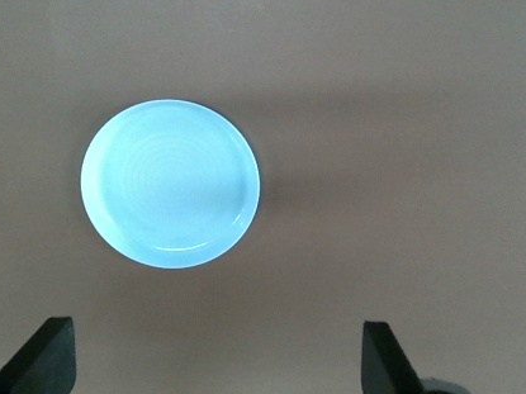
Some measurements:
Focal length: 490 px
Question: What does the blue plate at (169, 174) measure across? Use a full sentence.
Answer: In reality, the blue plate at (169, 174) is 0.184 m wide.

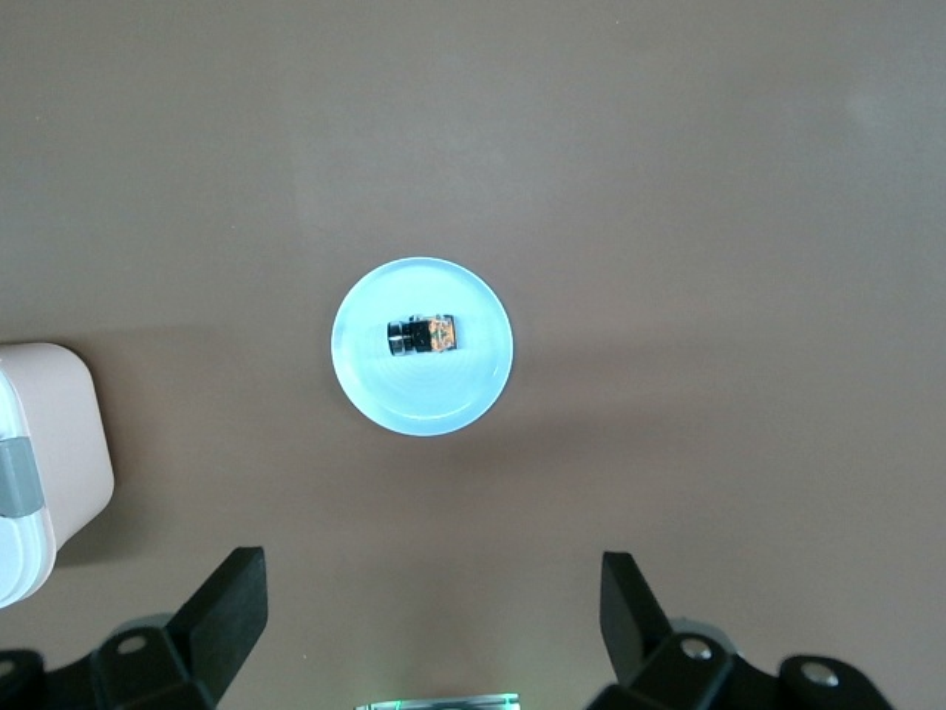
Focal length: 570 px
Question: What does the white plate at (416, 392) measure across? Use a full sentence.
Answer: In reality, the white plate at (416, 392) is 0.185 m wide.

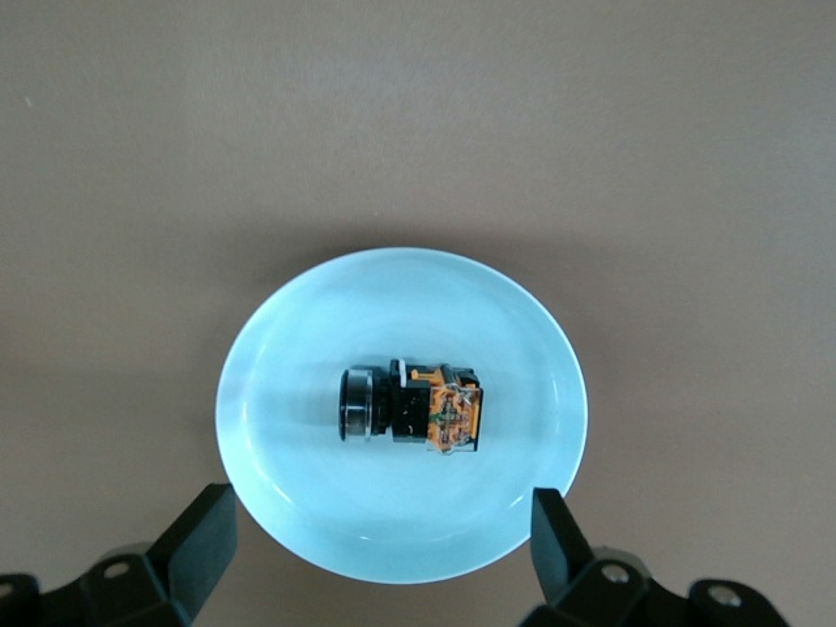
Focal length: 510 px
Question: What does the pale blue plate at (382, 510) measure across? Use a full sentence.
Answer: In reality, the pale blue plate at (382, 510) is 0.183 m wide.

